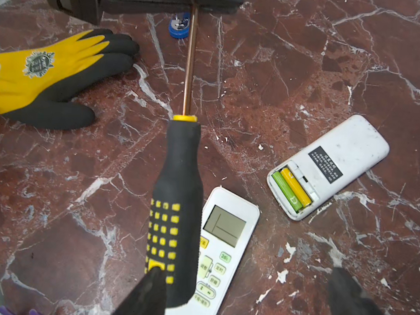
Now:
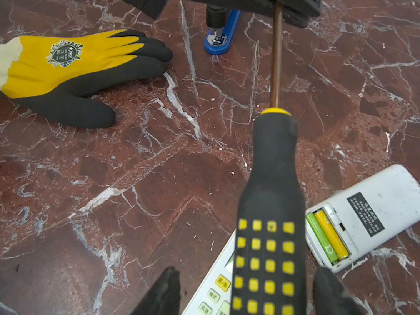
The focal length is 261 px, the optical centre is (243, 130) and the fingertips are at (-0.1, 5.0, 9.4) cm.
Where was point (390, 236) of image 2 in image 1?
[349, 181]
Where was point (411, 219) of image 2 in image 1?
[367, 162]
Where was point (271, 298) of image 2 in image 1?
[162, 247]
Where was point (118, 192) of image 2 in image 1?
[106, 180]
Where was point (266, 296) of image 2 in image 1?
[160, 246]
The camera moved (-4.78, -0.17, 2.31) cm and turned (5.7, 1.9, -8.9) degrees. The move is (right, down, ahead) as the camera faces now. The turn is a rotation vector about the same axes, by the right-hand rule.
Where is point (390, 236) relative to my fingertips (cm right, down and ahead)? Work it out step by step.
In image 1: (349, 181)
Lens distortion: small
Corrected for the turn = (349, 181) rotated by (-5.7, -1.9, 8.9) degrees = (331, 223)
Parallax in x = 331 - 390 = -59 px
Pixels from centre = 331 - 243 = 88 px
Depth = (focal length · move right - pixels from centre · move ahead) / parallax = (261 · (-4.78) - 88 · 2.31) / (-59) = (-1247.58 - 203.28) / (-59) = -1450.86 / (-59) = 24.6 cm
Right of the camera ≈ 13.9 cm
Down from the camera ≈ 9.4 cm
Offset = (right, down, depth) - fingertips = (13.9, 9.4, 24.6) - (-0.1, 5.0, 9.4) = (14.0, 4.4, 15.2) cm
Between the fingers? no
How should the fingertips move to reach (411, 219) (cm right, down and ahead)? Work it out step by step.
In image 1: (367, 162)
Lens distortion: small
Corrected for the turn = (367, 162) rotated by (-5.7, -1.9, 8.9) degrees = (351, 206)
Parallax in x = 351 - 411 = -60 px
Pixels from centre = 351 - 243 = 108 px
Depth = (focal length · move right - pixels from centre · move ahead) / parallax = (261 · (-4.78) - 108 · 2.31) / (-60) = (-1247.58 - 249.48) / (-60) = -1497.06 / (-60) = 25.0 cm
Right of the camera ≈ 16.2 cm
Down from the camera ≈ 8.0 cm
Offset = (right, down, depth) - fingertips = (16.2, 8.0, 25.0) - (-0.1, 5.0, 9.4) = (16.3, 3.0, 15.6) cm
Between the fingers? no
